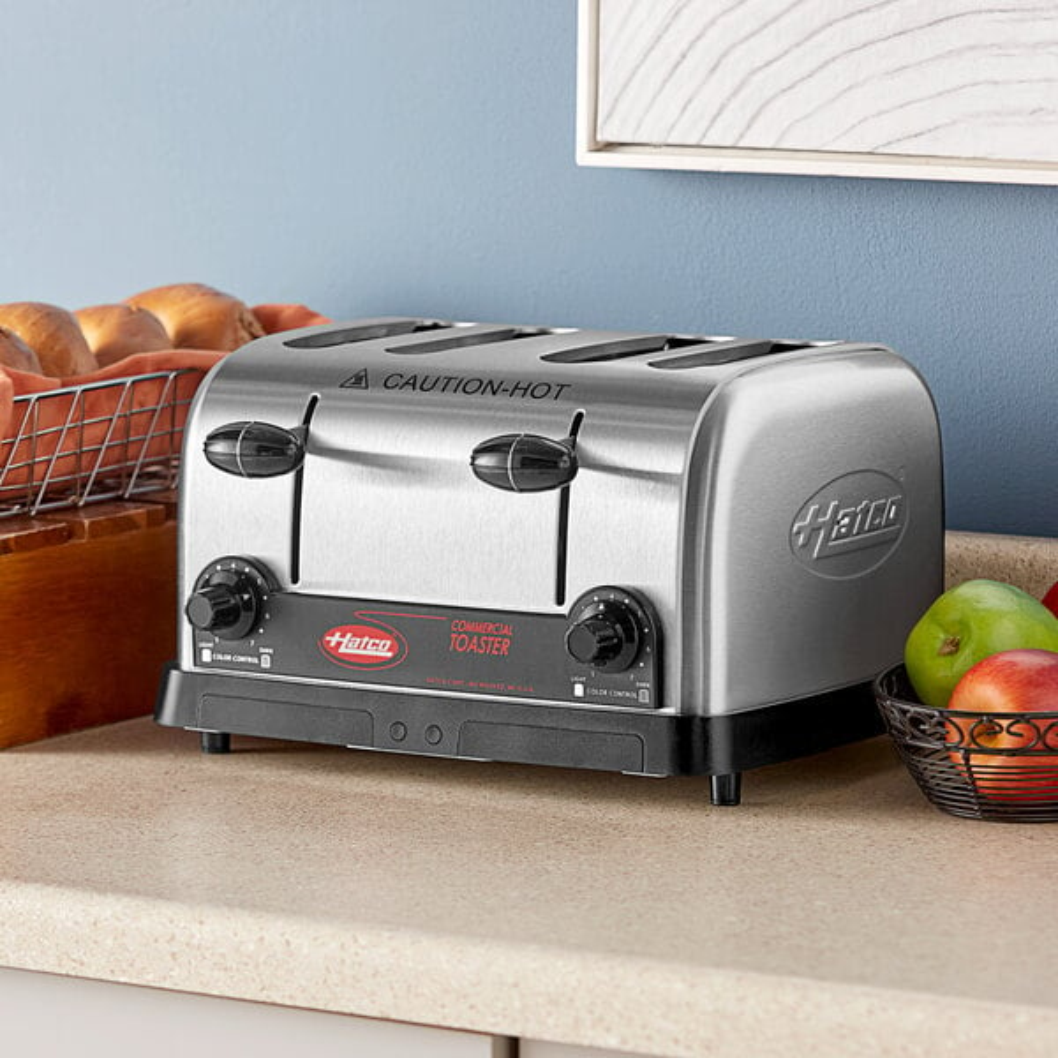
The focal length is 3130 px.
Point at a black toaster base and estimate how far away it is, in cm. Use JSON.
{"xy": [515, 729], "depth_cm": 160.1}
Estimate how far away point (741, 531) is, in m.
1.568
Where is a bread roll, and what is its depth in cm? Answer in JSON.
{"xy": [200, 316], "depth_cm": 190.2}
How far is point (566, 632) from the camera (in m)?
1.579
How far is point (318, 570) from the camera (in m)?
1.639
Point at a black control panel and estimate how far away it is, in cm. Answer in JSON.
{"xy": [429, 642], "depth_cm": 161.6}
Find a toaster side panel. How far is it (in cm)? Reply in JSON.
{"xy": [808, 528], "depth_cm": 160.3}
